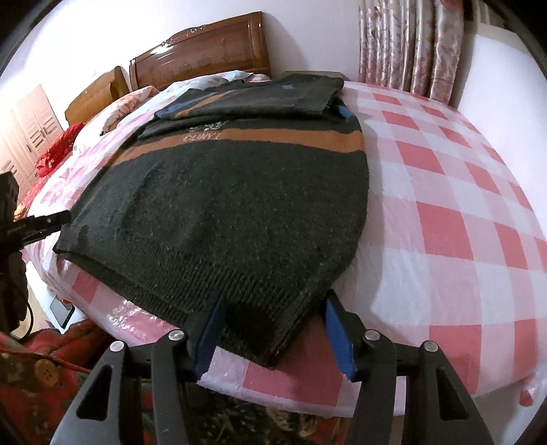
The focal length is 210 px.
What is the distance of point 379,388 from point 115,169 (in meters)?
0.397

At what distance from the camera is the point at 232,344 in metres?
0.112

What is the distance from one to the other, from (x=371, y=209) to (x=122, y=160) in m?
0.370

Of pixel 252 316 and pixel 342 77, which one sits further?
pixel 342 77

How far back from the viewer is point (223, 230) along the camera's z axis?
152 millimetres

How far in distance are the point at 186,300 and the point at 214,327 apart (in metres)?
0.046

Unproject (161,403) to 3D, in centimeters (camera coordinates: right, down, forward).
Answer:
(-3.3, 4.8, 4.1)

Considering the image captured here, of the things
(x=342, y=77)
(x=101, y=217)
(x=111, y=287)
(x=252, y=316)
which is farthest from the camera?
(x=342, y=77)

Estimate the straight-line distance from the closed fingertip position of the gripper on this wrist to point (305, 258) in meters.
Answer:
0.031

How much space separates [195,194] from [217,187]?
0.071ft

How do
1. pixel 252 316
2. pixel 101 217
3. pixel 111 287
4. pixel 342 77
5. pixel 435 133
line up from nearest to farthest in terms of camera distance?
pixel 252 316
pixel 111 287
pixel 101 217
pixel 435 133
pixel 342 77

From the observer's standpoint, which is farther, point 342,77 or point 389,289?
point 342,77

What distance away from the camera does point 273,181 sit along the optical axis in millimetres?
176

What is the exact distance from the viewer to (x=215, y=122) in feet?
0.892

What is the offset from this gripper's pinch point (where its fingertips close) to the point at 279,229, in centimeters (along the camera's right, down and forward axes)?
(0.3, -4.4, 1.6)

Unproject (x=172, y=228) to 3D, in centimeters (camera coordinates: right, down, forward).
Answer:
(-8.4, -1.0, 16.1)

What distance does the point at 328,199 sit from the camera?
0.511 feet

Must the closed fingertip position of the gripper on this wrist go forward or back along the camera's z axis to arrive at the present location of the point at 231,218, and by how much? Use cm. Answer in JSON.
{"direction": "forward", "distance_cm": 2.8}

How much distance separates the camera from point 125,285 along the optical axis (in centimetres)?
14.1

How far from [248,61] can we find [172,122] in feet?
4.892

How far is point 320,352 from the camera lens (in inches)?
4.21

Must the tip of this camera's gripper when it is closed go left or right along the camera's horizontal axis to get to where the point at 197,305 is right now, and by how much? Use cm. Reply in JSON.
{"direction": "left", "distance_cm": 5.0}

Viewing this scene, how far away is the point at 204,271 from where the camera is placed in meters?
0.134

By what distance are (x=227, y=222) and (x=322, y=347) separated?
0.109 meters

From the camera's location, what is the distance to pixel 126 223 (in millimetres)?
176

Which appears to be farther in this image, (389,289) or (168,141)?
(168,141)

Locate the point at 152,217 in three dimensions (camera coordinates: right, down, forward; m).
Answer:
(-0.113, -0.021, 0.173)
